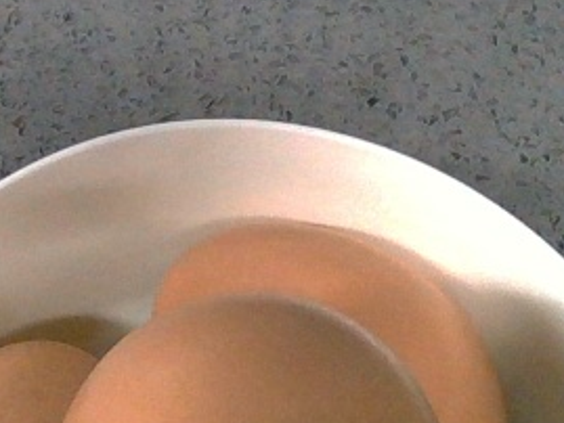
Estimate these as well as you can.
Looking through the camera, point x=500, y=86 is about 8 inches away.
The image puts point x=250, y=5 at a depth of 8 inches.
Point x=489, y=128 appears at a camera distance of 8 inches.
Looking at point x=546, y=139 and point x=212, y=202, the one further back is point x=546, y=139.
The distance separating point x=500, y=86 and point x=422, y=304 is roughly 4 inches.
